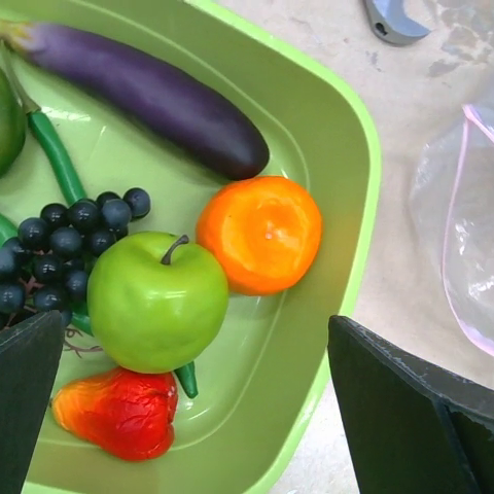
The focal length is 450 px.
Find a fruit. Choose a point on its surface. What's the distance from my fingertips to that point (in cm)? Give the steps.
Where the fingertips would meet: at (193, 322), depth ≈ 14.8 cm
Fruit: at (156, 297), depth ≈ 22.6 cm
Forward = object depth - fingertip depth = 22.6 - 14.8 = 7.8 cm
Right of the fingertips ≈ -2.3 cm
Down from the fingertips ≈ 0.0 cm
Distance = sqrt(forward^2 + right^2 + down^2) = sqrt(7.8^2 + (-2.3)^2 + 0.0^2) = 8.1 cm
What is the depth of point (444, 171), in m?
0.375
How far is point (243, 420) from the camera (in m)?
0.291
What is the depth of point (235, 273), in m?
0.271
